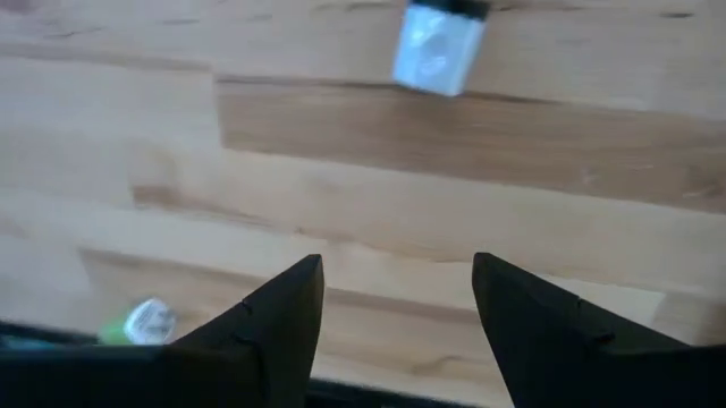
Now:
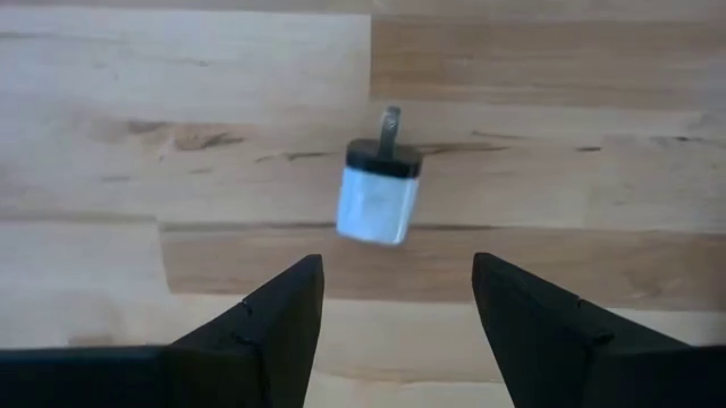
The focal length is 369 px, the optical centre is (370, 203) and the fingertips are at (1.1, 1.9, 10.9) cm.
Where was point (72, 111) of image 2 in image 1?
out of view
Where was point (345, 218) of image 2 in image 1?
[401, 64]
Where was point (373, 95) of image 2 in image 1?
out of view
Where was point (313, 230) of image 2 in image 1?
[366, 90]
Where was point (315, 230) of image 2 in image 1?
[368, 90]
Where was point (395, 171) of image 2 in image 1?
[461, 7]
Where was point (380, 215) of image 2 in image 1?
[437, 61]
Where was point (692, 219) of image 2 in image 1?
out of view
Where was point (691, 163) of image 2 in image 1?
out of view
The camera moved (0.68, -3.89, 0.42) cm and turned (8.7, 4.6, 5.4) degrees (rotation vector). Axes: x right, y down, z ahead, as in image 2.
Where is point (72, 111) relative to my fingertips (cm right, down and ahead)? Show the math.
In image 1: out of view, so can't triangulate
Estimated depth ~ 16.1 cm
Right of the camera ~ -13.2 cm
Down from the camera ~ -4.1 cm
Offset = (right, down, depth) - fingertips = (-13.2, -4.1, 16.1) - (1.1, 1.9, 10.9) = (-14.3, -6.0, 5.2) cm
Would the fingertips close on that exact spot? no
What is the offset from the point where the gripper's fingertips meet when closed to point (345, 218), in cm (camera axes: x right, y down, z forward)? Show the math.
In image 1: (401, 64)
Lens distortion: small
Corrected for the turn = (401, 64) rotated by (-8.7, -4.6, -5.4) degrees = (361, 124)
Parallax in y = 124 - 218 = -94 px
Pixels from centre = 124 - 203 = -79 px
Depth = (focal length * move down - pixels from centre * move ahead) / parallax = (369 * (-3.89) - (-79) * 0.42) / (-94) = (-1435.41 - (-33.18)) / (-94) = -1402.23 / (-94) = 14.9 cm
Right of the camera = (x - centre x) * depth / focal length = (345 - 370) * 14.9 / 369 = -1.0 cm
Down from the camera = (y - centre y) * depth / focal length = (218 - 203) * 14.9 / 369 = 0.6 cm
Offset = (right, down, depth) - fingertips = (-1.0, 0.6, 14.9) - (1.1, 1.9, 10.9) = (-2.1, -1.3, 4.0) cm
Would the fingertips close on that exact spot? no
